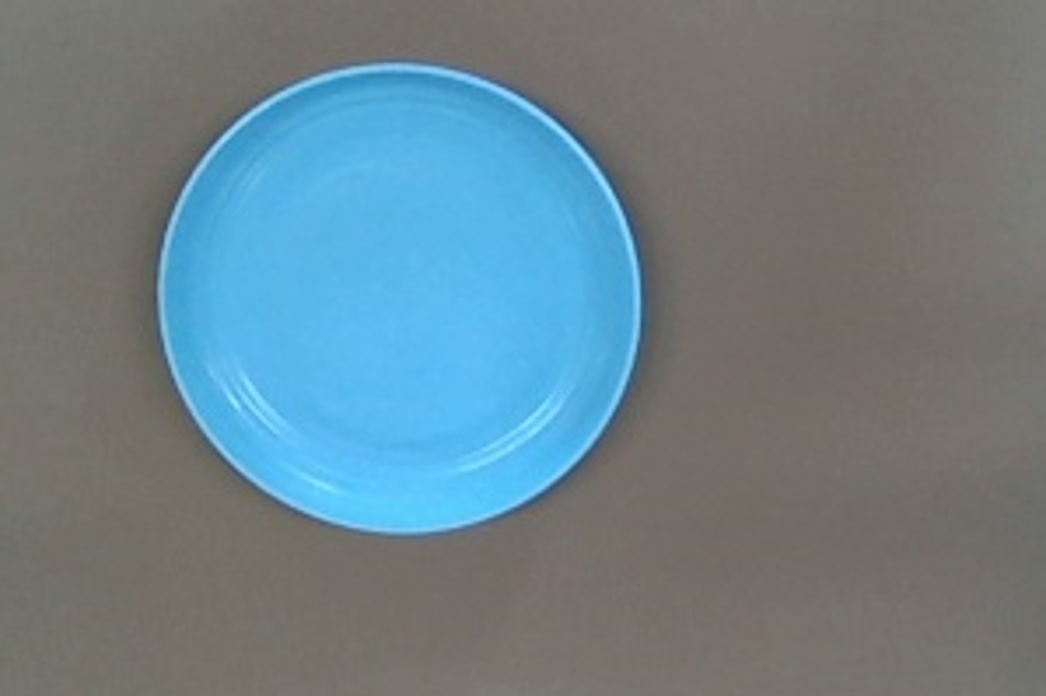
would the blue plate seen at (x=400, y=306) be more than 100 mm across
yes
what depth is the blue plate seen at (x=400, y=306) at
around 0.57 m
